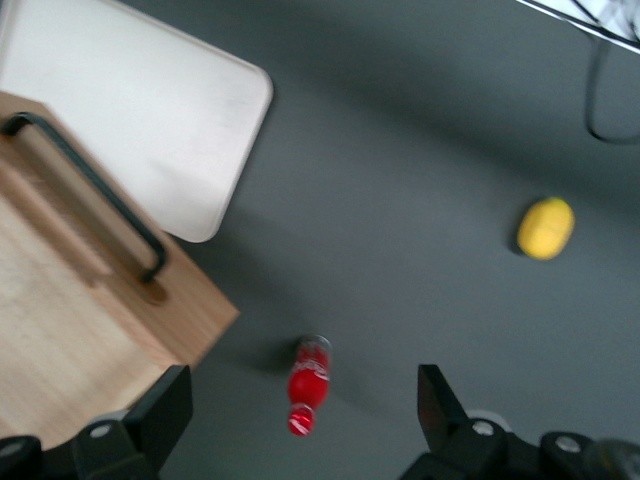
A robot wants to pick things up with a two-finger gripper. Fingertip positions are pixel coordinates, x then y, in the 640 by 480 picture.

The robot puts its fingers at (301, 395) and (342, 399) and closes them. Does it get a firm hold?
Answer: No

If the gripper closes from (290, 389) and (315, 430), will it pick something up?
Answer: Yes

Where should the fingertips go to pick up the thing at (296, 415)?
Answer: [[282, 407], [323, 413]]

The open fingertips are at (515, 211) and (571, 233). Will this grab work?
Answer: Yes

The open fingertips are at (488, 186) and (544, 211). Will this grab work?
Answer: No

